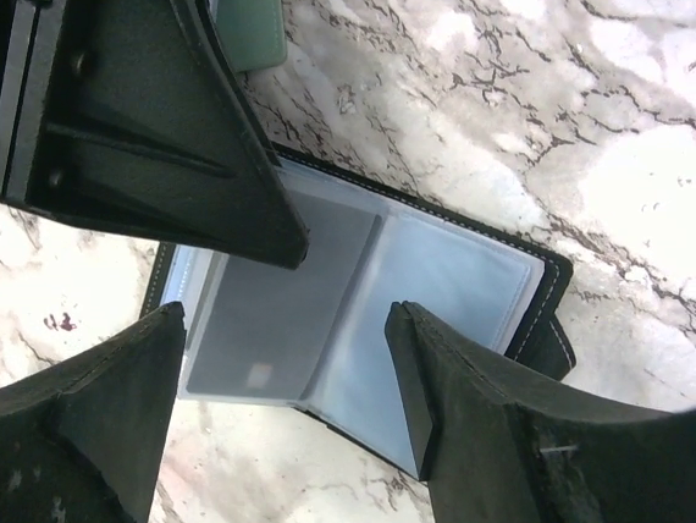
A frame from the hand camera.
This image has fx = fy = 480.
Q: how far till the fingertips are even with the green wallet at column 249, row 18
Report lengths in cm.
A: 11.5 cm
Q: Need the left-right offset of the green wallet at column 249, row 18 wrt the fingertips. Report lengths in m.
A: left by 0.018 m
